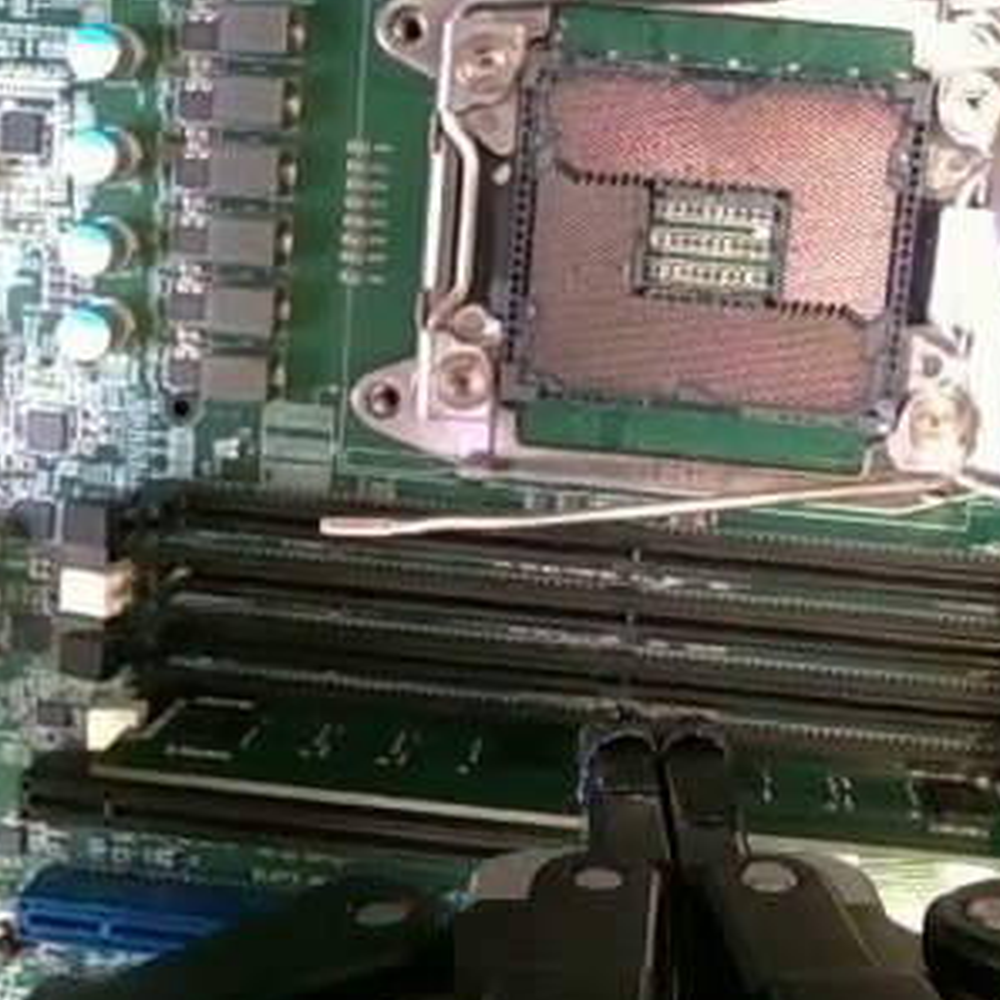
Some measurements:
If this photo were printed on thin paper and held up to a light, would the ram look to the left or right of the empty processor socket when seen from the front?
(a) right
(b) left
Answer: (b)
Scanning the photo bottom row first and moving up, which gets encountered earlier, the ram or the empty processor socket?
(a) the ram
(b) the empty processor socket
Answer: (a)
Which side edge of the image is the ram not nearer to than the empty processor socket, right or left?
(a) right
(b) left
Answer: (a)
